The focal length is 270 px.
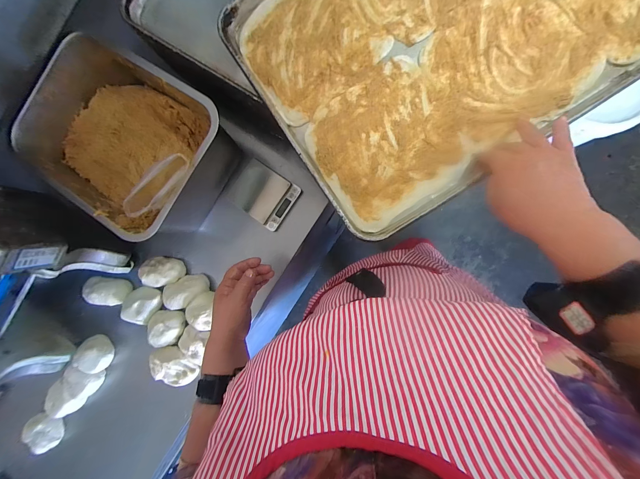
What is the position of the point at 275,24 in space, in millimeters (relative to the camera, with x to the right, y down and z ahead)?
(-65, -319, 405)

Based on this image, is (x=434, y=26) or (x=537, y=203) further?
(x=434, y=26)

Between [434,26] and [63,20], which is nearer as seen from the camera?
[434,26]

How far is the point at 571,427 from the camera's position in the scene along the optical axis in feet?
0.509

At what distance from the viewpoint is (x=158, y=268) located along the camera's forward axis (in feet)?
1.816

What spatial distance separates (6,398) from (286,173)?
30.93 inches

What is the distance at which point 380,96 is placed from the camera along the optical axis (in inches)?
14.87

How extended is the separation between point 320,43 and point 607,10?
0.364 meters

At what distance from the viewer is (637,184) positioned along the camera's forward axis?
1.362 m

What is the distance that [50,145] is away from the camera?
505mm

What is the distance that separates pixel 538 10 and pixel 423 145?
0.226 meters

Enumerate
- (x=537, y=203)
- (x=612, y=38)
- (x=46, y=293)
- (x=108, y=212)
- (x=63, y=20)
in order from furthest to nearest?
(x=63, y=20) > (x=46, y=293) > (x=108, y=212) > (x=612, y=38) > (x=537, y=203)

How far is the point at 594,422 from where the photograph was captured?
0.516 feet

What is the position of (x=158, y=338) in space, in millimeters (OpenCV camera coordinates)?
(-320, 196, 542)

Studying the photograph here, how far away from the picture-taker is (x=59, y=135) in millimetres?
531

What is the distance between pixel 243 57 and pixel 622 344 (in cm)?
55.3

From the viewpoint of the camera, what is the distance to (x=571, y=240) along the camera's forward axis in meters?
0.249

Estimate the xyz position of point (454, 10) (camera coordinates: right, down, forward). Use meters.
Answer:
(0.182, -0.310, 0.368)

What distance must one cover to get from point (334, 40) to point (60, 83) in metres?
0.527

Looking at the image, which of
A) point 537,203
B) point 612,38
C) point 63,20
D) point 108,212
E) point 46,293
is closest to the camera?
point 537,203

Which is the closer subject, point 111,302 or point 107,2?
point 111,302

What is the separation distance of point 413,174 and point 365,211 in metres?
0.080

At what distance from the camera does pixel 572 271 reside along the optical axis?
0.254 meters
